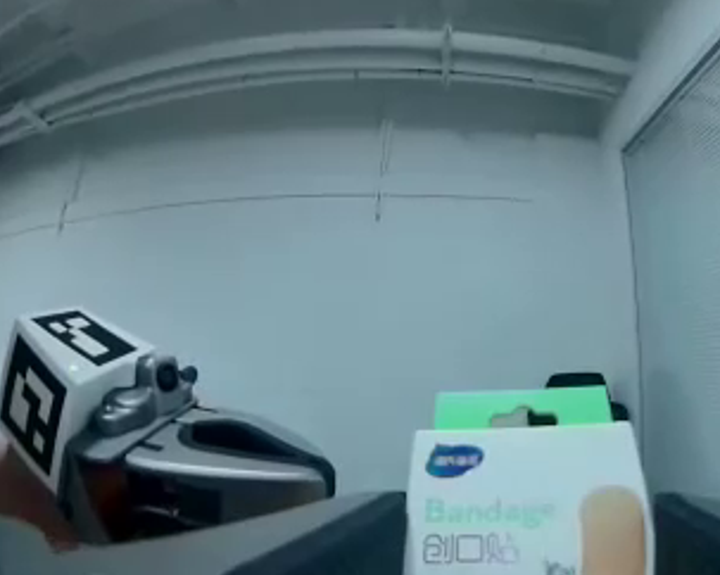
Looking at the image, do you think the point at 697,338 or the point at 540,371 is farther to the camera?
the point at 540,371

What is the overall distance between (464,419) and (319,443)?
188.3 centimetres

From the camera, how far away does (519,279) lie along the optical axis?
1668 mm

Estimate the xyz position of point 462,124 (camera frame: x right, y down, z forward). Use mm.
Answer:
(510, -923, 1895)

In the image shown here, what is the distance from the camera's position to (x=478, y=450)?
0.306 ft

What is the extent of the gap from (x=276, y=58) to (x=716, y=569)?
86.83 inches

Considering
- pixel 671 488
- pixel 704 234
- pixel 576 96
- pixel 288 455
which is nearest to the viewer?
pixel 288 455

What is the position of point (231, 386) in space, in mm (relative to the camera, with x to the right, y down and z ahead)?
(-709, 508, 2014)

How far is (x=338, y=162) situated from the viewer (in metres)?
2.05

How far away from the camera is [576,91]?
1.48 metres

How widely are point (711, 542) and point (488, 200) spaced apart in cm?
190.7

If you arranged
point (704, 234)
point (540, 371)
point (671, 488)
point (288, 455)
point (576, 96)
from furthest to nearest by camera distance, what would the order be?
point (576, 96) → point (540, 371) → point (671, 488) → point (704, 234) → point (288, 455)

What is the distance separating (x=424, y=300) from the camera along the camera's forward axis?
178.9cm

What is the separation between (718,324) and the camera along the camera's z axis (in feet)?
2.44

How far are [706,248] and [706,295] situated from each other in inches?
6.78

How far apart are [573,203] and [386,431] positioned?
154.8 cm

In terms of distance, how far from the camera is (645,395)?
3.907 ft

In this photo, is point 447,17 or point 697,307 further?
point 447,17

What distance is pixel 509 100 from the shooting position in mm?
1845

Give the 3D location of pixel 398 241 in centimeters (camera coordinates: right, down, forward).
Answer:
(18.6, -23.8, 187.8)

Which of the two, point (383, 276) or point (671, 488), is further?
point (383, 276)

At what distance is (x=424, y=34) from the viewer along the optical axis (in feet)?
4.86

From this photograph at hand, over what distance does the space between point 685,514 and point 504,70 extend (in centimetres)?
192.0
